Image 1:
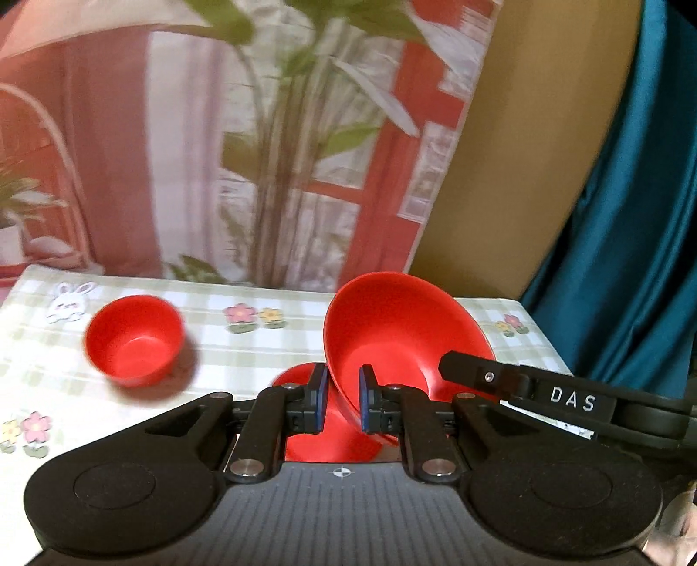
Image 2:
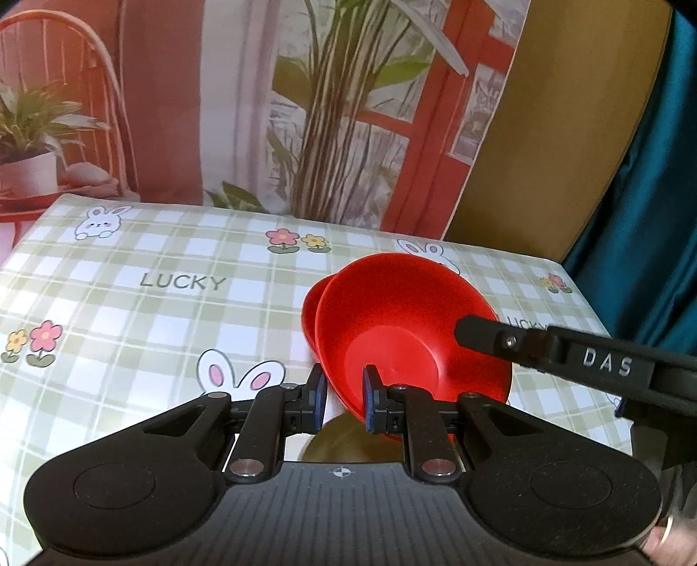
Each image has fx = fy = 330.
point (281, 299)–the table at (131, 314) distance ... 136 mm
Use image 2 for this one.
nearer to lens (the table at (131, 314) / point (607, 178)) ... The table at (131, 314)
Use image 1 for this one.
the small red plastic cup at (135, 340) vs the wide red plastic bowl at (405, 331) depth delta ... 90 mm
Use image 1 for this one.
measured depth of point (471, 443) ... 72 mm
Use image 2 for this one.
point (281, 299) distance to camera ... 292 mm
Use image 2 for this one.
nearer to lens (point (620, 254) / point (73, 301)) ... Point (73, 301)
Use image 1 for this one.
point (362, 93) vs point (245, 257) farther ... Point (245, 257)
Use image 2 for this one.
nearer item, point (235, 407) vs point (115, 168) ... Point (235, 407)
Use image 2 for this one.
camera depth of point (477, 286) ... 386 mm
